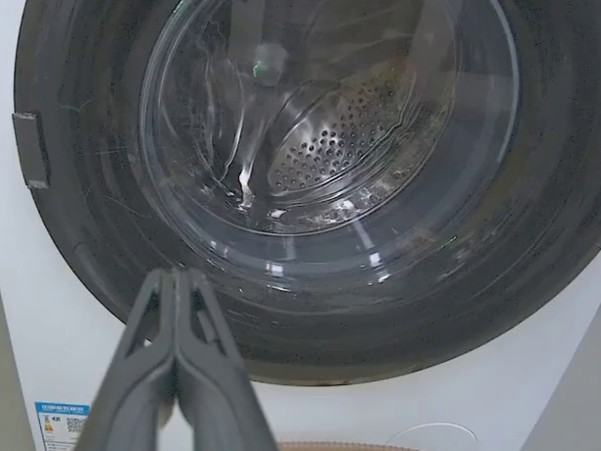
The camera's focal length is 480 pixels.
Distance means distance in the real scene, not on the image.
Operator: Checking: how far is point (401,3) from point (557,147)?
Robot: 164 mm
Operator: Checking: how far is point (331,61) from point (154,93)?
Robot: 155 mm
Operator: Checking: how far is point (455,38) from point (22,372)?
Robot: 545 mm
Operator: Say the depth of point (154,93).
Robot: 404 mm
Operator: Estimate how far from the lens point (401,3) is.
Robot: 409 mm
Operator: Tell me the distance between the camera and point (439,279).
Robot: 469 mm
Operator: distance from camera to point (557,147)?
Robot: 422 mm
